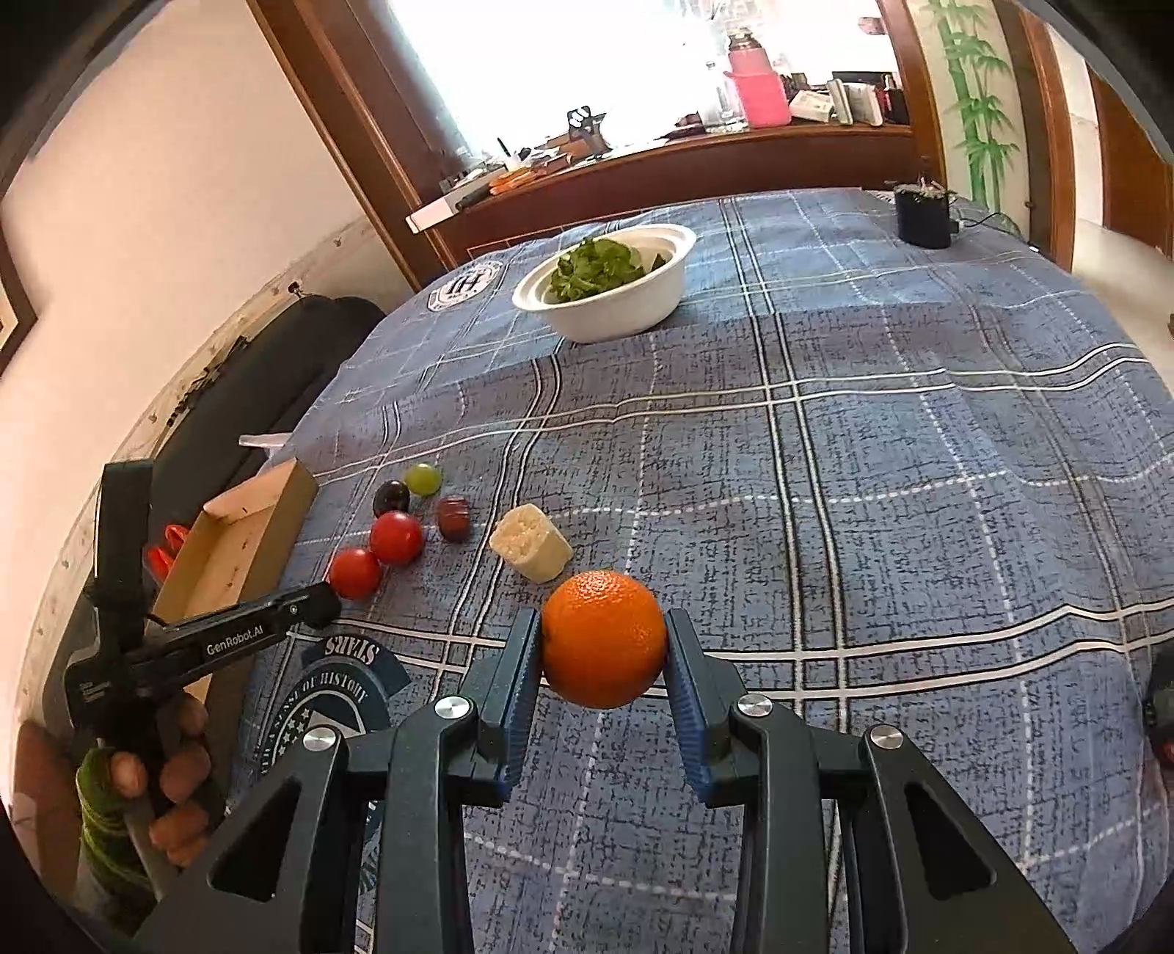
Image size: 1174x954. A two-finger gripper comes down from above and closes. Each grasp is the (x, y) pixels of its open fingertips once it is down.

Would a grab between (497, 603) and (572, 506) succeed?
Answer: Yes

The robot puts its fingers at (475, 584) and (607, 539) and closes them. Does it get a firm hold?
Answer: Yes

